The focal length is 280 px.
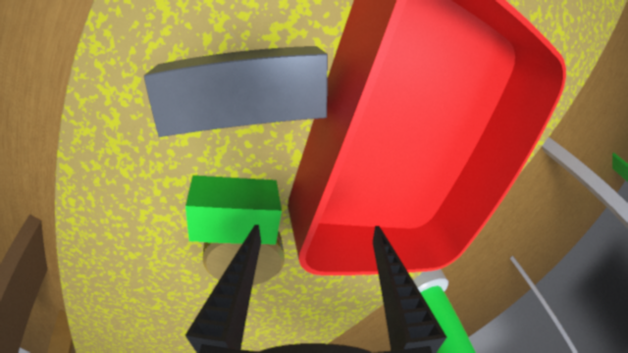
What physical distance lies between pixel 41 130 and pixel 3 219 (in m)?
0.762

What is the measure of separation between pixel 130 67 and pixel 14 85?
42.73 inches

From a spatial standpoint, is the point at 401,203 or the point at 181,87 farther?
the point at 401,203

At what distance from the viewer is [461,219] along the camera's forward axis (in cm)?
29.4

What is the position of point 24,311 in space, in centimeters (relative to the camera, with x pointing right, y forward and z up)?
(-145.2, 76.0, -67.6)

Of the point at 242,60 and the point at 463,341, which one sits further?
the point at 463,341

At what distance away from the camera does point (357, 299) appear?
431 mm

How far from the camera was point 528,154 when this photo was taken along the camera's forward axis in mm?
219

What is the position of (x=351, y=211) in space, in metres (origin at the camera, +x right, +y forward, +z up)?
(0.041, 0.302, -0.038)

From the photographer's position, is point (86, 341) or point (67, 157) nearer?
point (67, 157)

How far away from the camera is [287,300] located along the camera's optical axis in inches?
15.33

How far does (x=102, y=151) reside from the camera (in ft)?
0.671

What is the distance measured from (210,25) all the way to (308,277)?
31.7 centimetres

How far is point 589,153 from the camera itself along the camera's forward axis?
5.068 feet

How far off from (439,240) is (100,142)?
37.7 cm

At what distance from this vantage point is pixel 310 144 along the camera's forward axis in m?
0.233

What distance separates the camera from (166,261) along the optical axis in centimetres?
29.6
